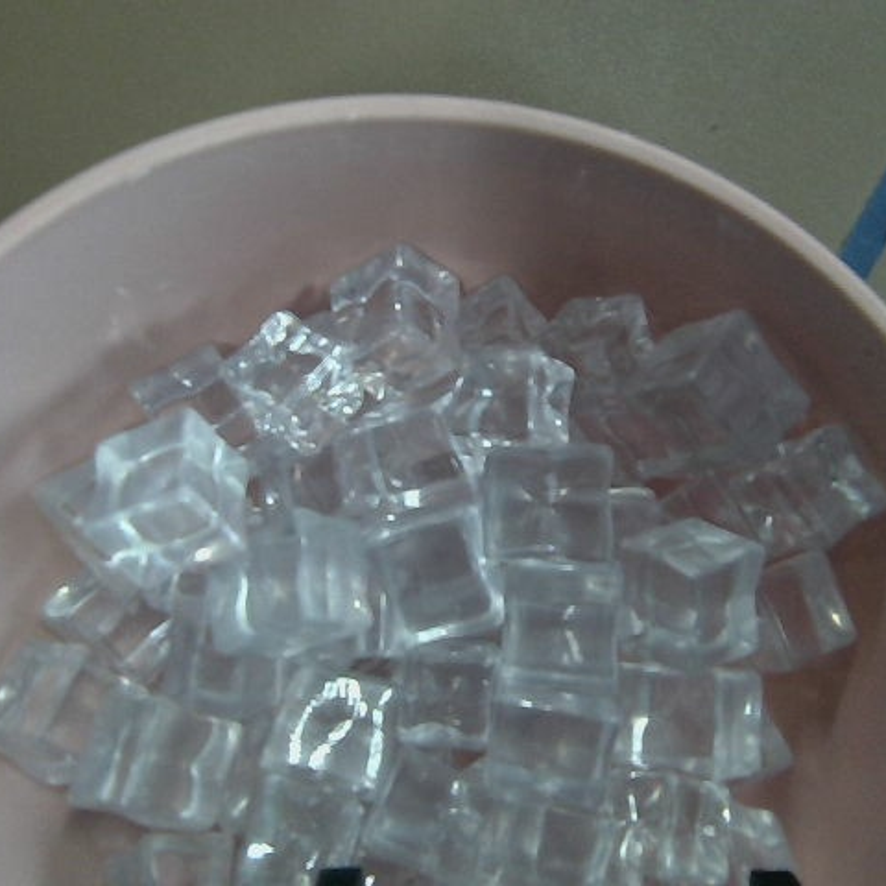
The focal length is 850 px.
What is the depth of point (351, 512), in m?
0.164
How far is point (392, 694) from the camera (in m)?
0.169
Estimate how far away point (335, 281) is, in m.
0.177
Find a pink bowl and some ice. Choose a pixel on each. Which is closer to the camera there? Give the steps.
Pink bowl: at (216, 226), depth ≈ 14.6 cm
Ice: at (37, 715), depth ≈ 16.9 cm
Comparison: 14.6 < 16.9
Answer: pink bowl
